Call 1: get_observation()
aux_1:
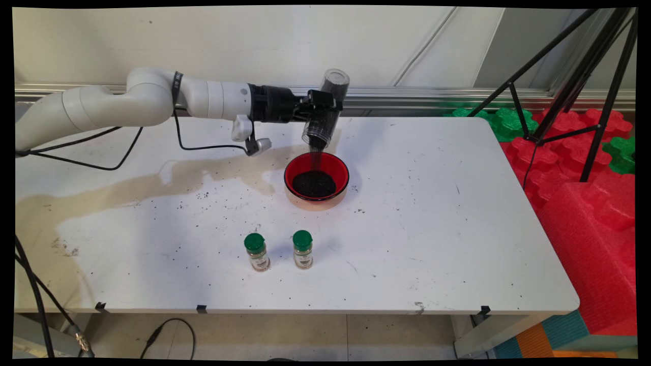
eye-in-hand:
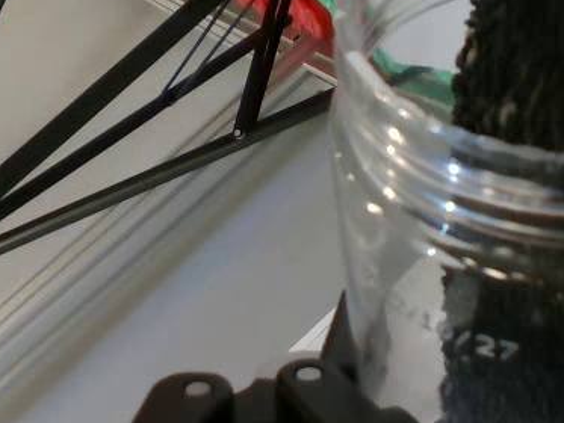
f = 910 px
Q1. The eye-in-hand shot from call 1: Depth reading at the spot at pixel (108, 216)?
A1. Around 1020 mm.

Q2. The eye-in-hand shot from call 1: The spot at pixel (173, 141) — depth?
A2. Around 1099 mm.

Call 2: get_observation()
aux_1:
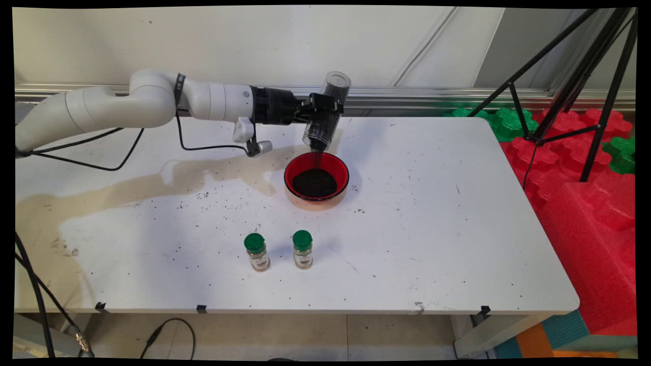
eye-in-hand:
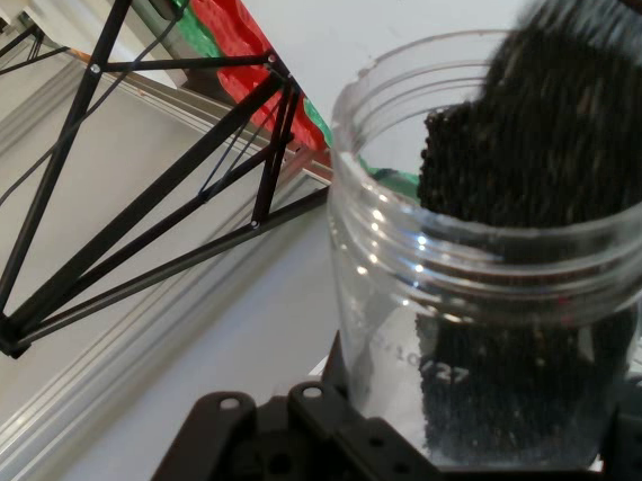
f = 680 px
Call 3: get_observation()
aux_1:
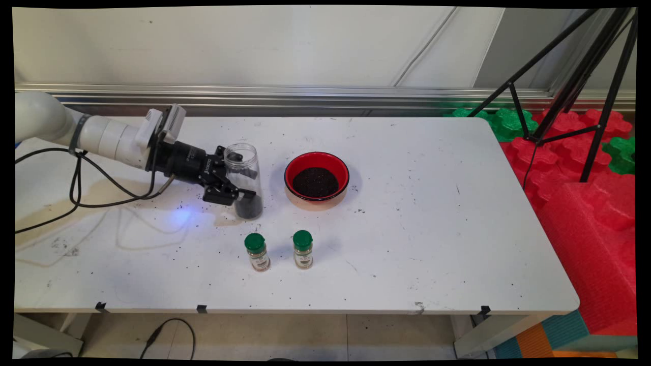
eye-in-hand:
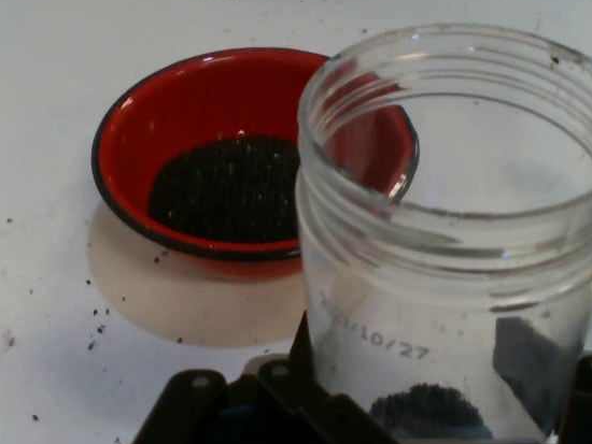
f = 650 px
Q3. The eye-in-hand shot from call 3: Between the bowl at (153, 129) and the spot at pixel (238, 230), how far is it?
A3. Around 73 mm.

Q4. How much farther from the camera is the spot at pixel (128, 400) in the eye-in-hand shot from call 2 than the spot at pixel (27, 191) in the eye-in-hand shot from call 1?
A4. 148 mm.

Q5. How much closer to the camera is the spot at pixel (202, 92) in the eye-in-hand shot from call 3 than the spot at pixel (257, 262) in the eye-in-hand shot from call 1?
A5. 567 mm.

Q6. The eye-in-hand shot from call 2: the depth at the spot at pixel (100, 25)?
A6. Around 1396 mm.

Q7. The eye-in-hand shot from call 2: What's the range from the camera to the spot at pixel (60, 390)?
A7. Around 969 mm.

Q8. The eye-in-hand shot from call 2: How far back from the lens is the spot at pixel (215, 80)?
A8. Around 1464 mm.

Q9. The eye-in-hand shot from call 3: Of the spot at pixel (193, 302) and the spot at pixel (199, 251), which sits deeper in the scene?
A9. The spot at pixel (193, 302).

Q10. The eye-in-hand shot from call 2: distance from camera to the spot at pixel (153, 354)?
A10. Around 989 mm.

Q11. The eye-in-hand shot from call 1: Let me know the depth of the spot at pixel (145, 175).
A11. Around 718 mm.

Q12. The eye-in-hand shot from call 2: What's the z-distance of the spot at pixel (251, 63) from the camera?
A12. Around 807 mm.

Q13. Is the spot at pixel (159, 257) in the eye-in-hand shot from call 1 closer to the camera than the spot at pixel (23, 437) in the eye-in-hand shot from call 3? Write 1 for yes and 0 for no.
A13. 0

